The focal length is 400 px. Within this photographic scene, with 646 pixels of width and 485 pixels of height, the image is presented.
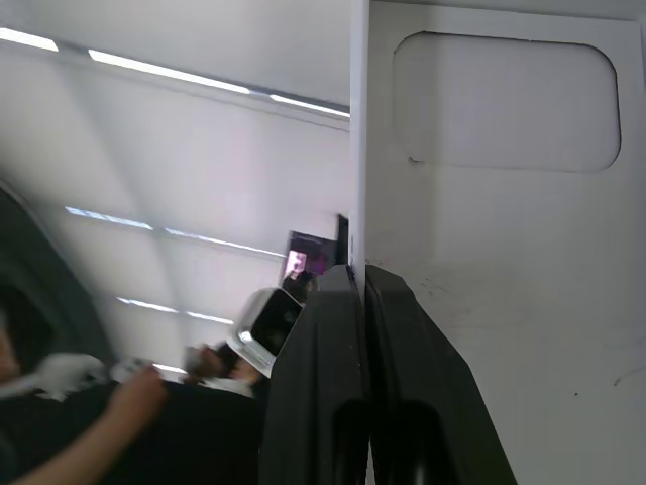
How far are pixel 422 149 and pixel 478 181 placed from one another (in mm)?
22

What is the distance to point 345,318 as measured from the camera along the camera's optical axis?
72 millimetres

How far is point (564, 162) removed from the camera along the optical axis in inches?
5.52

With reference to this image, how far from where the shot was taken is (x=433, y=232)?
0.415 ft

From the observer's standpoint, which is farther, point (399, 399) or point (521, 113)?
point (521, 113)

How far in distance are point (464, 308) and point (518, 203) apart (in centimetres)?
4.2

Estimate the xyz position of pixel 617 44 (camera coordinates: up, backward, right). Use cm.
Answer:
(7.5, -15.0, 11.4)

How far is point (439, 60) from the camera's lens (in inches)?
5.43

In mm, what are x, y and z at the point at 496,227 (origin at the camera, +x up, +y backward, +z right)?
(4, -130, 58)

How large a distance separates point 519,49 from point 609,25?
1.57 inches

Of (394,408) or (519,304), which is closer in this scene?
(394,408)

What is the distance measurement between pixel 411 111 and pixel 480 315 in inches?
2.76

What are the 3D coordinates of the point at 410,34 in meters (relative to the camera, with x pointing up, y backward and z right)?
(0.072, -0.138, 0.032)

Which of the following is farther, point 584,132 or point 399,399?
point 584,132

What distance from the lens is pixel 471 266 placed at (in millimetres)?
125

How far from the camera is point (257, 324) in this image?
241 millimetres

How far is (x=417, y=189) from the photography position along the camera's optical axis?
0.129 meters

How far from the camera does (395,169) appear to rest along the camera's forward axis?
13.0 centimetres

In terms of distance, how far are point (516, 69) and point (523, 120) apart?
0.020 m

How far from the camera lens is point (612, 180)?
14.3 centimetres

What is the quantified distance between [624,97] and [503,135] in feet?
0.183
